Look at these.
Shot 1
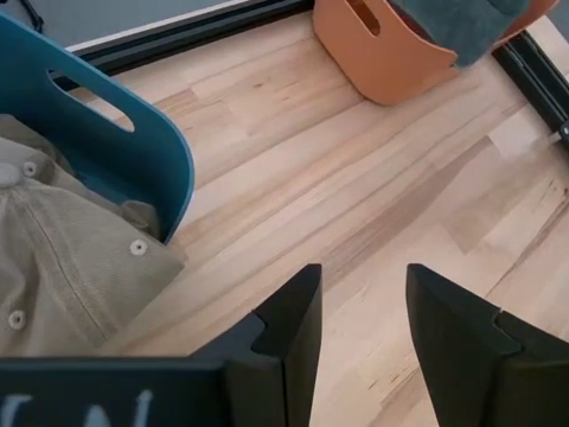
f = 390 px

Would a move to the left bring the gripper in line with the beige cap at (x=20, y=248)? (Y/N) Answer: Y.
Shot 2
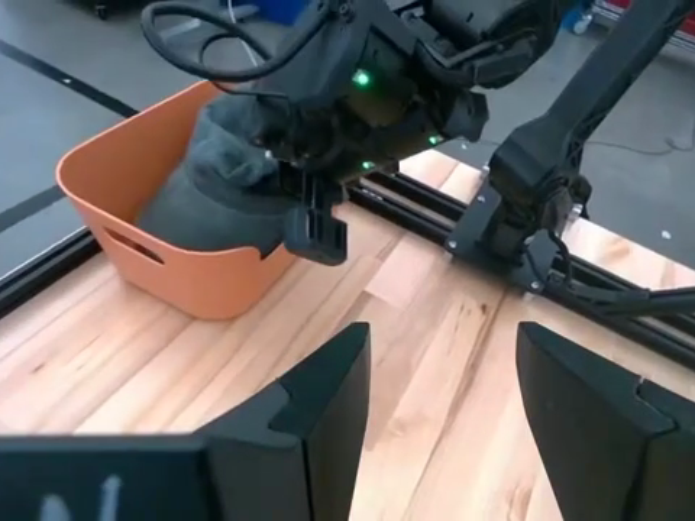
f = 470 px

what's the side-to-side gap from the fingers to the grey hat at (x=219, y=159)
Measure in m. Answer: Left: 0.171 meters.
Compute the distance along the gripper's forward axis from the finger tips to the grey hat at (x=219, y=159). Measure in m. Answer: 0.314 meters.
